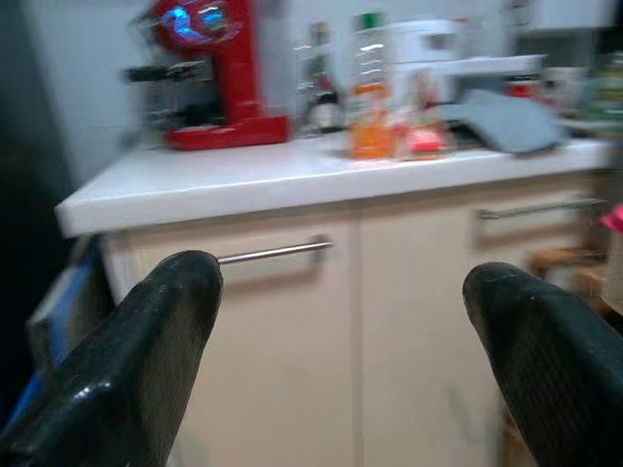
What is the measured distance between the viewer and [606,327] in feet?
0.217

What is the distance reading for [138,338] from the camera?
6.3 cm

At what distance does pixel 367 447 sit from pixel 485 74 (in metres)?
0.732

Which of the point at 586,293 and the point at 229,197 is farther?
the point at 586,293

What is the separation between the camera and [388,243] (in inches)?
20.81

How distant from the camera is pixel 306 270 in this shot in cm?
50.6

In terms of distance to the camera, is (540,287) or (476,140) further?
(476,140)

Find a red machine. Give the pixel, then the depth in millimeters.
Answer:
[214, 68], 742 millimeters

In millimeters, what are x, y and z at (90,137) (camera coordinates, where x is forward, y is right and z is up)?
(872, -497, 211)

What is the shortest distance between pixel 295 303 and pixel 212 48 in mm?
490

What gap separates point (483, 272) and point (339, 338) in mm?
484

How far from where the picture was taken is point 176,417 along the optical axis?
7.6 cm

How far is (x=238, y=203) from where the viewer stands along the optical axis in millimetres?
438

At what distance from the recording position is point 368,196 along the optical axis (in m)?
0.480

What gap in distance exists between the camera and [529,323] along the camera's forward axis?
75mm

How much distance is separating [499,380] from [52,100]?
1013mm

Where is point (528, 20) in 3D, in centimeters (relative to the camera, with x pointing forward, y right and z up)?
(95.7, 51.5, 51.4)

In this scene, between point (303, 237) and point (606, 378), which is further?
point (303, 237)
